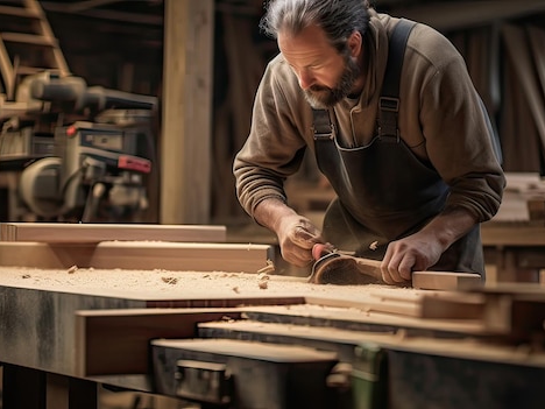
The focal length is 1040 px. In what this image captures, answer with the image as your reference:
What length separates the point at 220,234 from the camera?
417cm

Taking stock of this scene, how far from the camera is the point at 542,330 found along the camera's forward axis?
5.80 feet

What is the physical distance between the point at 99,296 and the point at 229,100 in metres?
8.66

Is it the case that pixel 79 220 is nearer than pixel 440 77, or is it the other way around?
pixel 440 77

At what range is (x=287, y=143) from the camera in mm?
3946

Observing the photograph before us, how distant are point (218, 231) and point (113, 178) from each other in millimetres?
2018

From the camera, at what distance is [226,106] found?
36.3ft

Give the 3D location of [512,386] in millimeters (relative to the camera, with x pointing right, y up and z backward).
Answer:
(378, -285, -1629)

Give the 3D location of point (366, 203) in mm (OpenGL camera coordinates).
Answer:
(355, 4, -3921)

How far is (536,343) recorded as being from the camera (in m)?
1.75

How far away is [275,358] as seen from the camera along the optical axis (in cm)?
188

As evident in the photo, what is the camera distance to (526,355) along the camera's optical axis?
1.70 m

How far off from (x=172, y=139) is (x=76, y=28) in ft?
16.2

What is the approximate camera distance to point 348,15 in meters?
3.45

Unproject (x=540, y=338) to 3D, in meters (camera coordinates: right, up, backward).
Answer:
(0.45, -0.23, -1.76)

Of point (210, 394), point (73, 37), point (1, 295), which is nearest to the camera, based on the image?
point (210, 394)

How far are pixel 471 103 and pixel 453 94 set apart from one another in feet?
0.26

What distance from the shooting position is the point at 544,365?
1.60m

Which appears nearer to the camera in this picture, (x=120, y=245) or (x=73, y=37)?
(x=120, y=245)

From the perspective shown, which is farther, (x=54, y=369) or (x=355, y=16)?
(x=355, y=16)

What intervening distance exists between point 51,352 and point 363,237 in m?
1.78

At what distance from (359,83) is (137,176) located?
2873 millimetres

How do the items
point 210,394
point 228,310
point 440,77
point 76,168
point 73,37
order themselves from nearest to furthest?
point 210,394, point 228,310, point 440,77, point 76,168, point 73,37
